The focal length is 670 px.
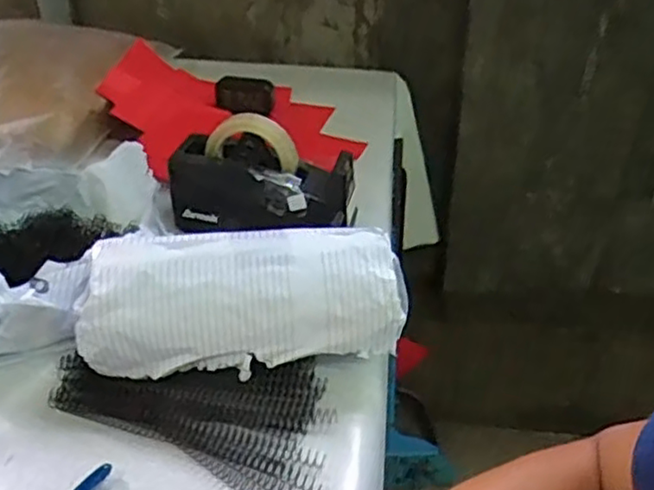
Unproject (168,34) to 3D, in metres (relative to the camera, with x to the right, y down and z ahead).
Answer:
(-0.331, -0.438, 1.400)

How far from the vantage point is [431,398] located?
1636 millimetres

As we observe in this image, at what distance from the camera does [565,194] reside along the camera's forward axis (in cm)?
142.8

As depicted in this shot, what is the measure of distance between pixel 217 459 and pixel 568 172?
1.124 m

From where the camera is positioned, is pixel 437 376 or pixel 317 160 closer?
pixel 317 160

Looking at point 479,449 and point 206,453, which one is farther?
point 479,449

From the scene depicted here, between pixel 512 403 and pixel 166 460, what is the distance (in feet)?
4.321

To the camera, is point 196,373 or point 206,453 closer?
point 206,453

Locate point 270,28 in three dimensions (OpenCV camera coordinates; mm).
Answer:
(-114, -439, 1359)

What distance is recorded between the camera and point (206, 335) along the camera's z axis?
54.5 centimetres

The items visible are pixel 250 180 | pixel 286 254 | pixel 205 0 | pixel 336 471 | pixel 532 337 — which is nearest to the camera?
pixel 336 471

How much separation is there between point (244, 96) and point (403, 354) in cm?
78.0

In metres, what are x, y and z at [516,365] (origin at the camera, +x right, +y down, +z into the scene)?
(0.447, 0.285, 1.572)

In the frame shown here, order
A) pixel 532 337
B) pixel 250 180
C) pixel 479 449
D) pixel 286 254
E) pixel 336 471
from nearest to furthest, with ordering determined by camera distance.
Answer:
pixel 336 471
pixel 286 254
pixel 250 180
pixel 532 337
pixel 479 449

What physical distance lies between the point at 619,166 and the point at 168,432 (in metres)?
1.182

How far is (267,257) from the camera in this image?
0.559m

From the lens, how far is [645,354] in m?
1.571

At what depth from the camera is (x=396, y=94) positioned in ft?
4.013

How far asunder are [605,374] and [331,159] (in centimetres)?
102.2

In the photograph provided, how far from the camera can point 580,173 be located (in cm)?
141.0

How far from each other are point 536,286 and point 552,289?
39mm

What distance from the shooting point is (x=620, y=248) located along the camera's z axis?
1.532 m

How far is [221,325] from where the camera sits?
1.787 feet
